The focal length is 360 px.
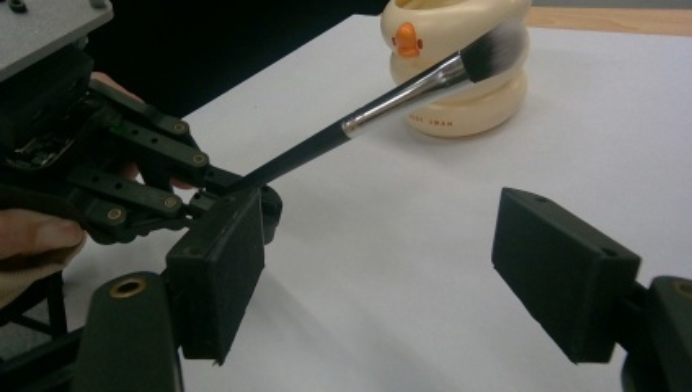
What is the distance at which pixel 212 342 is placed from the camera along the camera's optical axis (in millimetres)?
69

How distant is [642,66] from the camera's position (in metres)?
0.276

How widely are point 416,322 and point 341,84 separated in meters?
0.298

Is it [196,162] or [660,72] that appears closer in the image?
[196,162]

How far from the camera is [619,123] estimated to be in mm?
242

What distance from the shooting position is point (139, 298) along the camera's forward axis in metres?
0.062

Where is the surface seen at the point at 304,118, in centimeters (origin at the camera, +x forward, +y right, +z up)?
(37.9, -4.4, 8.2)

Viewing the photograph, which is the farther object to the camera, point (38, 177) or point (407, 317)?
point (407, 317)

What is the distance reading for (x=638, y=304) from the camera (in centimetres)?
6.6

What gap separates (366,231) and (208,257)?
0.182 m

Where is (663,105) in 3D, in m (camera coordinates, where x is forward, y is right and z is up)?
(0.242, 0.219, 0.062)

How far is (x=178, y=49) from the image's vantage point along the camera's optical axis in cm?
90.0

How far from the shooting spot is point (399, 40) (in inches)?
9.23

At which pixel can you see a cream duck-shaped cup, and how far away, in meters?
[462,110], 0.257 meters

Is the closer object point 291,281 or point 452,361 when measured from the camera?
point 452,361

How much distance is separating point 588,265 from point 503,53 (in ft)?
0.163

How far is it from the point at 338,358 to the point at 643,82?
0.962 feet

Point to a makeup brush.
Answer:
(384, 102)

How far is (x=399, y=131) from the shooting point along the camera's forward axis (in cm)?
31.2
